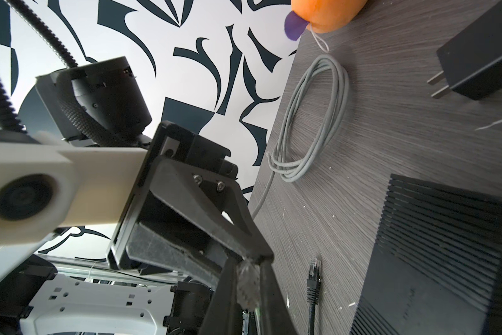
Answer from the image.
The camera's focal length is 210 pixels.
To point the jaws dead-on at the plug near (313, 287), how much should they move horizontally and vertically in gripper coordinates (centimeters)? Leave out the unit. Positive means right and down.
(7.2, 14.6)
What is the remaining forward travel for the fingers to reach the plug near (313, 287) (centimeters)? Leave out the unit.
8.4
